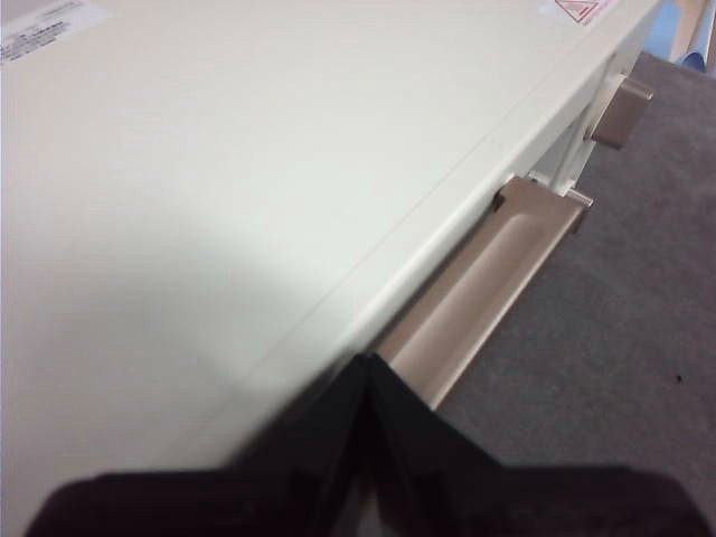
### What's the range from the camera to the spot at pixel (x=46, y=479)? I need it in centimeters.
12

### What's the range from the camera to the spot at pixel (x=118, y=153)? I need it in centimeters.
17

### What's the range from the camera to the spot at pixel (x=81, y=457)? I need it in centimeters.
12

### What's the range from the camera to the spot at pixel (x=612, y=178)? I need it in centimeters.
46

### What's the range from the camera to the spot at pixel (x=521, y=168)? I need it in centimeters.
19

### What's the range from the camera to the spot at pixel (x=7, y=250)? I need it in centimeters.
15

